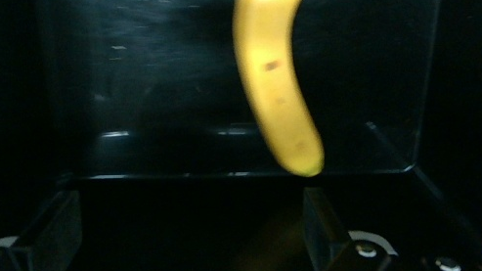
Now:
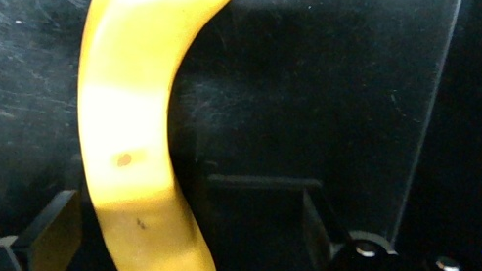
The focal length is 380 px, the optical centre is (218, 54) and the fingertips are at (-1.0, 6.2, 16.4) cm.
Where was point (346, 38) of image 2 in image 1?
out of view
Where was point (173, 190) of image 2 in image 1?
[294, 83]
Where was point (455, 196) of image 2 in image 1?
[453, 75]
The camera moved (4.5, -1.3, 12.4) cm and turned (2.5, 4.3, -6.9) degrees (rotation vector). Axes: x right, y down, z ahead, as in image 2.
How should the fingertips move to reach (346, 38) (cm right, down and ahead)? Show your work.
Match in image 1: out of view, so can't triangulate
Estimated depth ≈ 16.2 cm
Right of the camera = (x − centre x) × depth / focal length = (346 − 218) × 16.2 / 380 = 5.5 cm
Down from the camera = (y − centre y) × depth / focal length = (38 − 54) × 16.2 / 380 = -0.7 cm
From the fingertips = (right, down, depth) − fingertips = (5.5, -0.7, 16.2) − (-1.0, 6.2, 16.4) = (6.5, -6.9, -0.2) cm
Would closing now pinch that exact spot? no
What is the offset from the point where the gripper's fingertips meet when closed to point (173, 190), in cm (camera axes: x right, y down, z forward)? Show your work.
Match in image 1: (294, 83)
Lens distortion: small
With the camera's turn undone = (294, 83) rotated by (-2.5, -4.3, 6.9) degrees = (260, 106)
Disparity in x = 260 − 173 = 87 px
Pixels from centre = 260 − 218 = 42 px
Depth = (focal length × move right − pixels from centre × move ahead) / disparity = (380 × 4.5 − 42 × 12.4) / 87 = (1710 − 520.8) / 87 = 1189.2 / 87 = 13.7 cm
Right of the camera = (x − centre x) × depth / focal length = (173 − 218) × 13.7 / 380 = -1.6 cm
Down from the camera = (y − centre y) × depth / focal length = (190 − 54) × 13.7 / 380 = 4.9 cm
From the fingertips = (right, down, depth) − fingertips = (-1.6, 4.9, 13.7) − (-1.0, 6.2, 16.4) = (-0.6, -1.3, -2.7) cm
Would closing now pinch that exact spot? maybe
